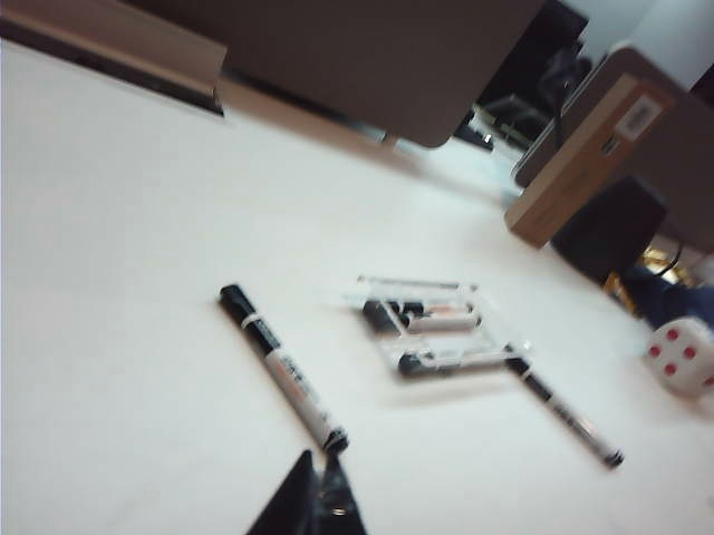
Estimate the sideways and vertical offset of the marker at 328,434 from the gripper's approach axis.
Left: 0.016 m, down: 0.162 m
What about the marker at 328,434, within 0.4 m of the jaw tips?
Yes
